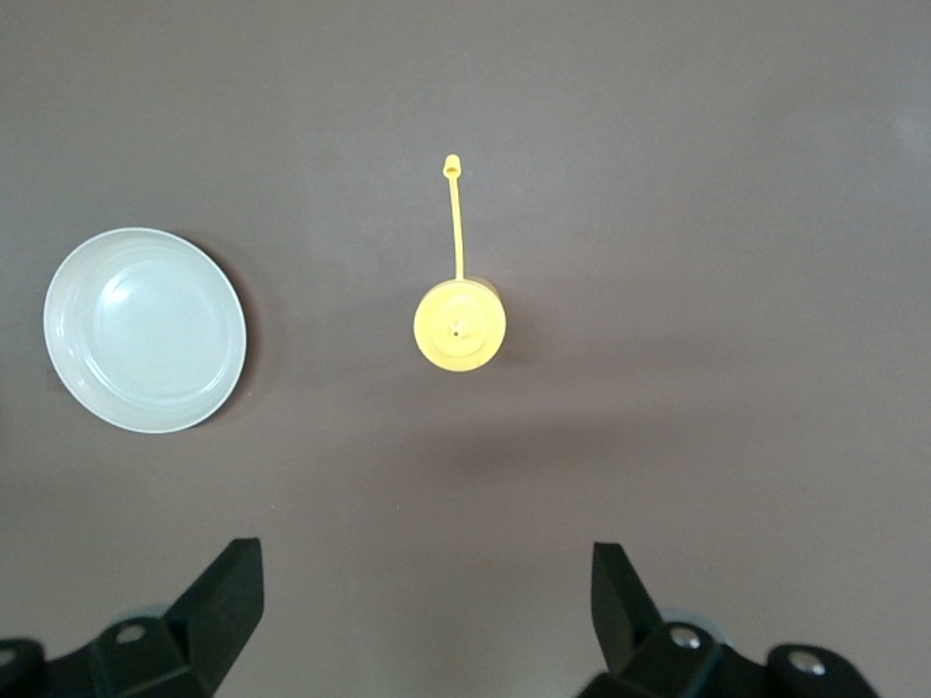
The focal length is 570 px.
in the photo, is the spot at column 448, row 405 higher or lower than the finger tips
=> The spot at column 448, row 405 is higher in the photo.
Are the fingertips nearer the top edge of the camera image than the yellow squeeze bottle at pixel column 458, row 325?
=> No.
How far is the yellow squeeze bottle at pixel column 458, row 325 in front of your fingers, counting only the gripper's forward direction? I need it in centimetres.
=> The yellow squeeze bottle at pixel column 458, row 325 is 21.9 centimetres ahead.
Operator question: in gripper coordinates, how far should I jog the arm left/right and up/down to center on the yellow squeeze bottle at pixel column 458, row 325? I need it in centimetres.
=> Aligning the claw with the yellow squeeze bottle at pixel column 458, row 325 in the gripper's own frame takes 0.6 centimetres right and 5.2 centimetres up.
